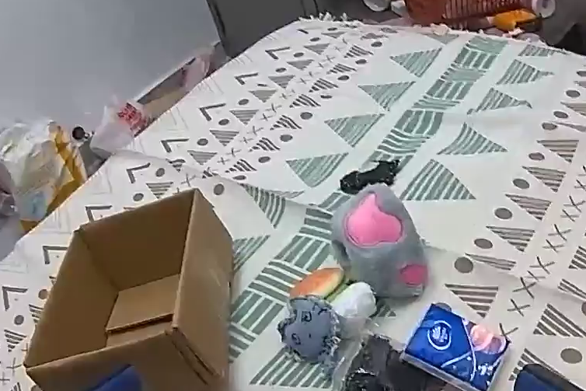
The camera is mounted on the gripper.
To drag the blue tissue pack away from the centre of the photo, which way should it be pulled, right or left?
Right.
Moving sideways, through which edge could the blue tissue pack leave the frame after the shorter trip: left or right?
Right.
